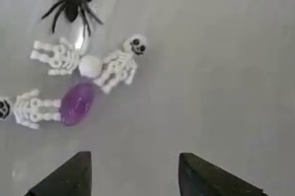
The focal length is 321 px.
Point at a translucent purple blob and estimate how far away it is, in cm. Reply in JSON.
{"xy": [77, 104], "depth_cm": 16.8}
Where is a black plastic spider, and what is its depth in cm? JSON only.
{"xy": [72, 1], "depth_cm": 15.9}
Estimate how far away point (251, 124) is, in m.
0.205
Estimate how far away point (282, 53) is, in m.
0.203
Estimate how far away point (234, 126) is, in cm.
20.1
